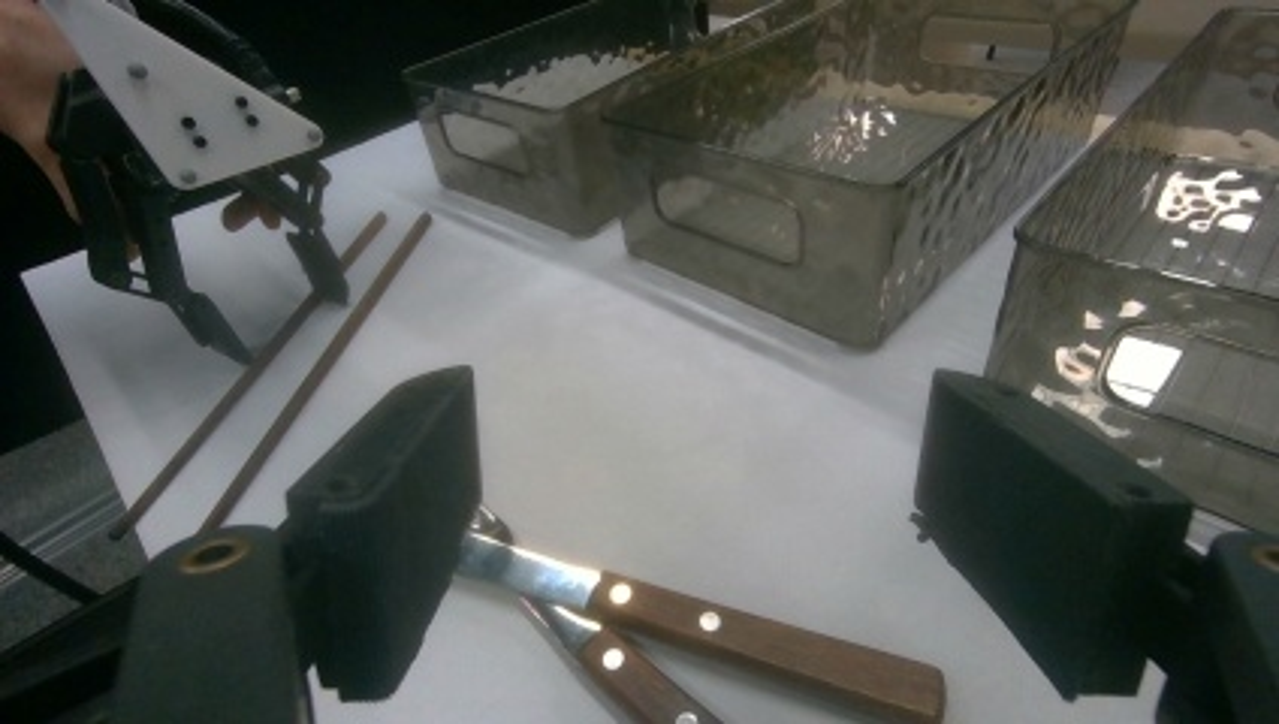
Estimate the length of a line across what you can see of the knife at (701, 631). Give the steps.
Actual size ≈ 1.4 cm
Edges: (696, 650), (710, 600)
Size in the image = sqrt((710 - 696)^2 + (650 - 600)^2) = 52 px
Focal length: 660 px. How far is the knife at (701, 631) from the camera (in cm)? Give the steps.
Depth = focal length * actual size / size in the image = 660 * 1.4 / 52 = 17.8 cm
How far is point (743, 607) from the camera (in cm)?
19.9
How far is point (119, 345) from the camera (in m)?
0.36
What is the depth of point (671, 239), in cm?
32.4
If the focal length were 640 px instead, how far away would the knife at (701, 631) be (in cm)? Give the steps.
Depth = focal length * actual size / size in the image = 640 * 1.4 / 52 = 17.2 cm
